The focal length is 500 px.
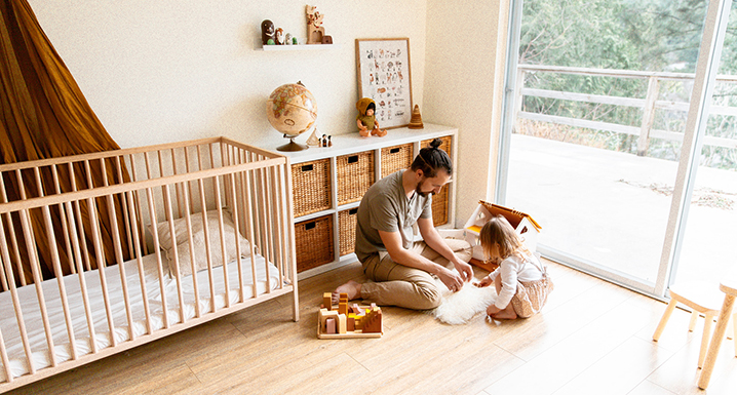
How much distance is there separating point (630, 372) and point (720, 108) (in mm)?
1324

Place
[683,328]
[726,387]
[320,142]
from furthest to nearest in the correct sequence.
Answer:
[320,142], [683,328], [726,387]

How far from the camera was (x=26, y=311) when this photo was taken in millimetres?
2037

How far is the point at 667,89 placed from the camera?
8.25 feet

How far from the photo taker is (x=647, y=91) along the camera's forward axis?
2.59 m

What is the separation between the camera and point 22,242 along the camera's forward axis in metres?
2.29

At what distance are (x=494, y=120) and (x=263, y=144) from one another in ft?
4.84

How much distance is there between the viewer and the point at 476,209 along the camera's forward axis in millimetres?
3148

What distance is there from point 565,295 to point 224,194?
6.39ft

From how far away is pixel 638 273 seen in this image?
2.83 meters

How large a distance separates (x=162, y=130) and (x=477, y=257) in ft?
6.28

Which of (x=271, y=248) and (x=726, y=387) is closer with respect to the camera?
(x=726, y=387)

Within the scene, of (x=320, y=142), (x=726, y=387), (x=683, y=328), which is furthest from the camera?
(x=320, y=142)

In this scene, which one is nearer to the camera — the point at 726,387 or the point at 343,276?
the point at 726,387

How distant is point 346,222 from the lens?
10.00 ft

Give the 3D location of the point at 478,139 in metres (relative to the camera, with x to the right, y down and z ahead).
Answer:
(0.73, -0.39, 3.32)

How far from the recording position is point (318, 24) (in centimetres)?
295

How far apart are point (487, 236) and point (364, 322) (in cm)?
70

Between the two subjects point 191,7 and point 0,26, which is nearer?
point 0,26

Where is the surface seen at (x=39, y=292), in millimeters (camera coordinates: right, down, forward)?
(-1130, 328, 1717)

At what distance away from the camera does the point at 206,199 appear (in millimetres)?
2830

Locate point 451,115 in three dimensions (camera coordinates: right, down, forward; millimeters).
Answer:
(573, -569, 3467)

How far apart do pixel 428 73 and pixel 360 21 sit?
2.15 feet
